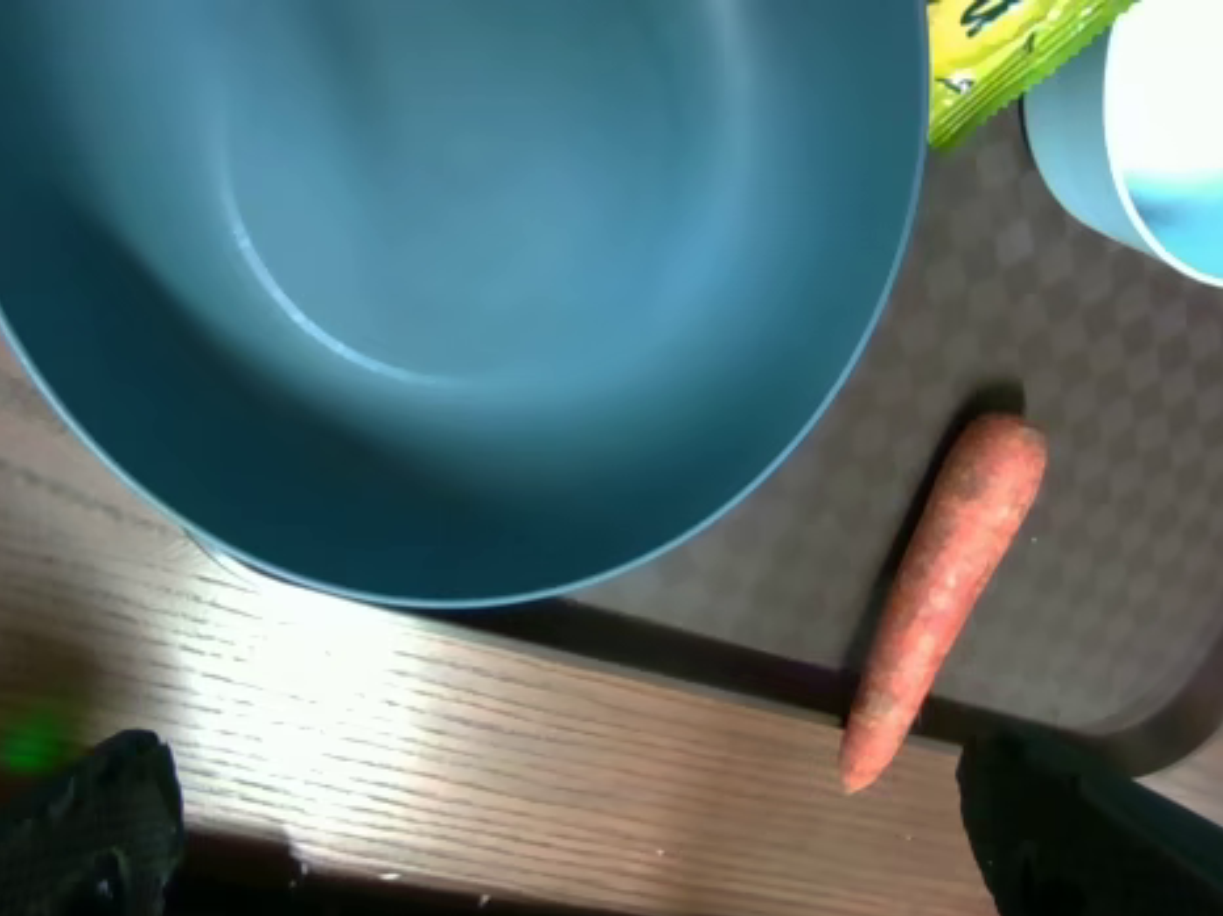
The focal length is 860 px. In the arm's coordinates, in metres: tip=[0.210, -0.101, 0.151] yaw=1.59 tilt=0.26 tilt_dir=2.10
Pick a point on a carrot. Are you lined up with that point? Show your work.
Carrot: pixel (990, 473)
Going straight down, the gripper lands at: (437, 424)
Error right in the image ≈ 0.167 m
Error up in the image ≈ -0.019 m
Image right, in the arm's axes = (cos(yaw), sin(yaw)) = (cos(1.59), sin(1.59)) = (-0.019, 1.000)
Image up, in the arm's axes = (-sin(yaw), cos(yaw)) = (-1.000, -0.019)
Move = error right · image right + error up · image up = 0.167 · (-0.019, 1.000) + (-0.019) · (-1.000, -0.019) = (0.016, 0.167) m
Target = tip + move = (0.210, -0.101) + (0.016, 0.167) = (0.226, 0.066) m
Distance to move = √(0.016² + 0.167²) = 0.168 m
Lined up (within 0.02 m)? 0.168 ≥ 0.02, so no
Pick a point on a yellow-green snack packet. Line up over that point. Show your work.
Yellow-green snack packet: pixel (1003, 40)
Going straight down, the gripper lands at: (437, 424)
Error right in the image ≈ 0.135 m
Error up in the image ≈ 0.097 m
Image right, in the arm's axes = (cos(yaw), sin(yaw)) = (cos(1.59), sin(1.59)) = (-0.019, 1.000)
Image up, in the arm's axes = (-sin(yaw), cos(yaw)) = (-1.000, -0.019)
Move = error right · image right + error up · image up = 0.135 · (-0.019, 1.000) + 0.097 · (-1.000, -0.019) = (-0.100, 0.133) m
Target = tip + move = (0.210, -0.101) + (-0.100, 0.133) = (0.110, 0.032) m
Distance to move = √((-0.100)² + 0.133²) = 0.166 m
Already lined up (within 0.02 m)? 0.166 ≥ 0.02, so no
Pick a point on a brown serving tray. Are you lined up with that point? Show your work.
Brown serving tray: pixel (1205, 395)
Going straight down, the gripper lands at: (437, 424)
Error right in the image ≈ 0.268 m
Error up in the image ≈ -0.004 m
Image right, in the arm's axes = (cos(yaw), sin(yaw)) = (cos(1.59), sin(1.59)) = (-0.019, 1.000)
Image up, in the arm's axes = (-sin(yaw), cos(yaw)) = (-1.000, -0.019)
Move = error right · image right + error up · image up = 0.268 · (-0.019, 1.000) + (-0.004) · (-1.000, -0.019) = (-0.001, 0.268) m
Target = tip + move = (0.210, -0.101) + (-0.001, 0.268) = (0.209, 0.167) m
Distance to move = √((-0.001)² + 0.268²) = 0.268 m
Lined up (within 0.02 m)? 0.268 ≥ 0.02, so no
